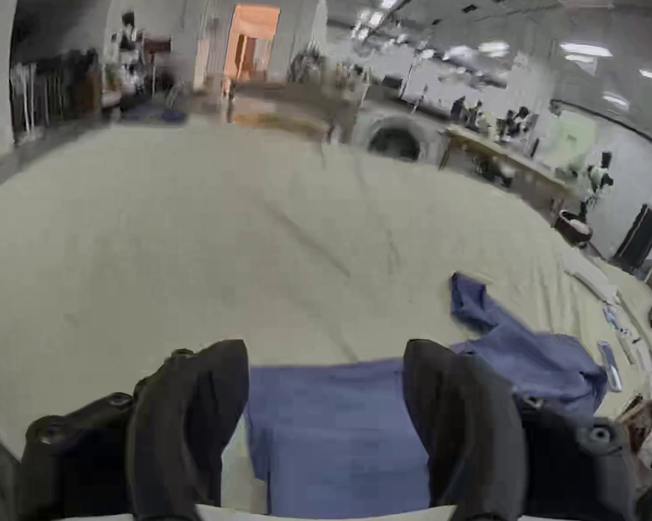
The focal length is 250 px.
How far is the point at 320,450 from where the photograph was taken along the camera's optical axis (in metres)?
0.203

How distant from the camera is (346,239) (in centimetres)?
46.3

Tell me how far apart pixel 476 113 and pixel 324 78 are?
6.106 m

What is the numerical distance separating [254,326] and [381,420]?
178 millimetres

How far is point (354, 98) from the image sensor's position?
1337 millimetres

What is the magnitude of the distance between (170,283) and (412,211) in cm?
56.4

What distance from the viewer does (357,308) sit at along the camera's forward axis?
13.77 inches

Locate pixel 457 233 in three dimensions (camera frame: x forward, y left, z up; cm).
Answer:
(60.3, -34.1, 6.3)

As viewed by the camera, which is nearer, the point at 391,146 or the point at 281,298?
the point at 281,298

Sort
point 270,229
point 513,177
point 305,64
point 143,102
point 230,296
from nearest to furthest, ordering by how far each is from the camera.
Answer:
point 230,296 < point 270,229 < point 305,64 < point 143,102 < point 513,177

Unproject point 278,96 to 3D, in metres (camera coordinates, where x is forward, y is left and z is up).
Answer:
(1.350, 0.300, 1.021)

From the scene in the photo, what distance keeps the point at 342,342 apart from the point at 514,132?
486.8cm

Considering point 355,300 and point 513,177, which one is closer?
point 355,300

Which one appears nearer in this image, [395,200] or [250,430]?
[250,430]

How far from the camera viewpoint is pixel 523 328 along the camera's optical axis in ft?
1.254

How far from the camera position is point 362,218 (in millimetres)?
536

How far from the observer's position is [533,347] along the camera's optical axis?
0.333 m

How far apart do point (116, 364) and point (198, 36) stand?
6384 mm

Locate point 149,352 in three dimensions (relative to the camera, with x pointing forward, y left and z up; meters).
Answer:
(0.223, 0.188, -0.105)

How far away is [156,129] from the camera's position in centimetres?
66.2

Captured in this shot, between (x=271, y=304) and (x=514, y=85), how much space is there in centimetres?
772.8

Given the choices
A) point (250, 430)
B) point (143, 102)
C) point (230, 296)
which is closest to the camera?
point (250, 430)

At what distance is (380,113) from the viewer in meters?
1.335
